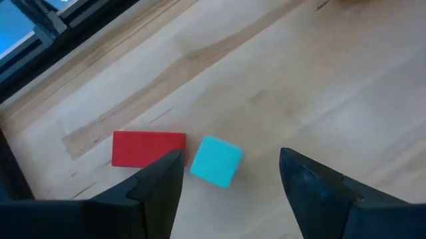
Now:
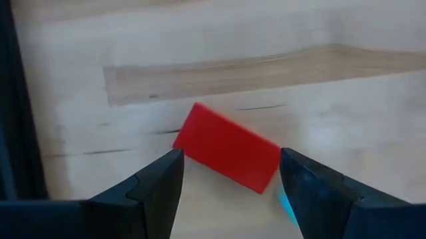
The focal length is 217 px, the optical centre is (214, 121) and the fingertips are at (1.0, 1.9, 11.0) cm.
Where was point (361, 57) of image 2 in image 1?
[206, 53]
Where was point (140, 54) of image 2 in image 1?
[80, 119]
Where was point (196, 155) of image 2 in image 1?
[131, 164]
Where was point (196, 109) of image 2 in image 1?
[115, 135]
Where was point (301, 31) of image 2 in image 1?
[164, 55]
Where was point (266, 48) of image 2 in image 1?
[149, 76]
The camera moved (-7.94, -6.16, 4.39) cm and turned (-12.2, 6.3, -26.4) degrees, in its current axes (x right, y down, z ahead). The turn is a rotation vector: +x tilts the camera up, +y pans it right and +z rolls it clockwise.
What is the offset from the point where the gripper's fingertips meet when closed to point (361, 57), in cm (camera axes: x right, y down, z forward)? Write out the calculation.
Same point in image 1: (206, 53)
Lens distortion: small
With the camera's turn undone = (206, 53) rotated by (12.2, -6.3, 26.4) degrees = (226, -2)
Parallax in x = 226 - 361 = -135 px
Pixels from centre = 226 - 214 = 12 px
Depth = (focal length · move right - pixels from centre · move ahead) / parallax = (217 · (-7.94) - 12 · 4.39) / (-135) = (-1722.98 - 52.68) / (-135) = -1775.66 / (-135) = 13.2 cm
Right of the camera = (x - centre x) · depth / focal length = (361 - 214) · 13.2 / 217 = 8.9 cm
Down from the camera = (y - centre y) · depth / focal length = (57 - 121) · 13.2 / 217 = -3.9 cm
From the fingertips = (right, down, depth) - fingertips = (8.9, -3.9, 13.2) - (1.0, 1.9, 11.0) = (7.9, -5.8, 2.2) cm
Between the fingers? no
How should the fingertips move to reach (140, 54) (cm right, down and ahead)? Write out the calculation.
Same point in image 1: (80, 119)
Lens distortion: small
With the camera's turn undone = (80, 119) rotated by (12.2, -6.3, 26.4) degrees = (65, -3)
Parallax in x = 65 - 140 = -75 px
Pixels from centre = 65 - 214 = -149 px
Depth = (focal length · move right - pixels from centre · move ahead) / parallax = (217 · (-7.94) - (-149) · 4.39) / (-75) = (-1722.98 - (-654.11)) / (-75) = -1068.87 / (-75) = 14.3 cm
Right of the camera = (x - centre x) · depth / focal length = (140 - 214) · 14.3 / 217 = -4.9 cm
Down from the camera = (y - centre y) · depth / focal length = (54 - 121) · 14.3 / 217 = -4.4 cm
From the fingertips = (right, down, depth) - fingertips = (-4.9, -4.4, 14.3) - (1.0, 1.9, 11.0) = (-5.9, -6.3, 3.3) cm
Between the fingers? no
